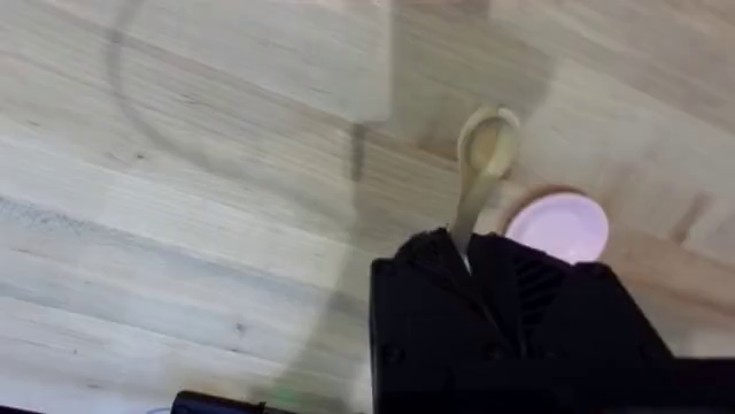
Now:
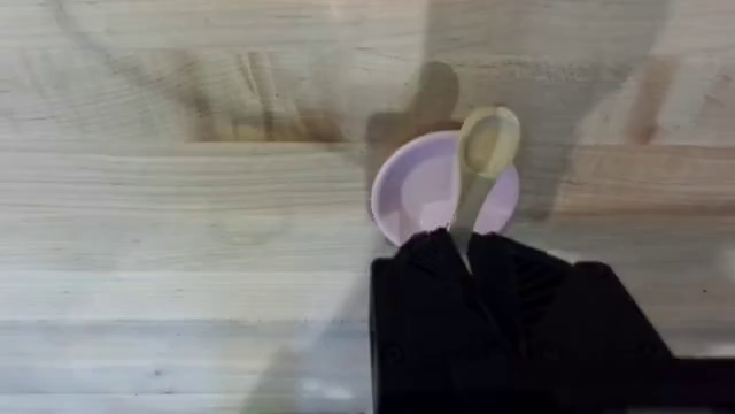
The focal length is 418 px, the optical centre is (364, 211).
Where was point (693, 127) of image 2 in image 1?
[705, 242]
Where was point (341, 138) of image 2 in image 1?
[507, 178]
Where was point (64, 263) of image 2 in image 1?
[242, 203]
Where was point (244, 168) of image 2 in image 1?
[432, 175]
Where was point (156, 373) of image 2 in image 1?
[238, 326]
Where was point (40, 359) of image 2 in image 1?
[144, 284]
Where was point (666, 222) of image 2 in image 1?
[669, 303]
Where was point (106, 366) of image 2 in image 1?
[199, 308]
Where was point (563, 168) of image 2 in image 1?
[626, 245]
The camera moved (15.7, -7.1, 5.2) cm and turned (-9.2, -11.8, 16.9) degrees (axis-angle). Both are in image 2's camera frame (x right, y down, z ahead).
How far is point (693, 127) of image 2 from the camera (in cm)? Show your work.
Match in image 1: (705, 242)
Lens distortion: small
Without the rotation = (705, 242) rotated by (9.2, 11.8, -16.9) degrees = (872, 33)
Shift in x = 872 − 693 = 179 px
Pixels from centre = 872 − 364 = 508 px
Depth = (focal length × move right − pixels from centre × move ahead) ÷ shift = (418 × 15.7 − 508 × 5.2) ÷ 179 = (6562.6 − 2641.6) ÷ 179 = 3921 ÷ 179 = 21.9 cm
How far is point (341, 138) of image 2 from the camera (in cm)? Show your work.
Match in image 1: (507, 178)
Lens distortion: small
Without the rotation = (507, 178) rotated by (9.2, 11.8, -16.9) degrees = (589, 43)
Shift in x = 589 − 341 = 248 px
Pixels from centre = 589 − 364 = 225 px
Depth = (focal length × move right − pixels from centre × move ahead) ÷ shift = (418 × 15.7 − 225 × 5.2) ÷ 248 = (6562.6 − 1170) ÷ 248 = 5392.6 ÷ 248 = 21.7 cm
